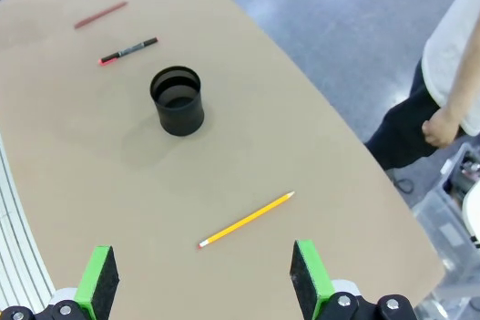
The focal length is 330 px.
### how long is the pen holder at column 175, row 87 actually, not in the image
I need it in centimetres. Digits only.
12.3

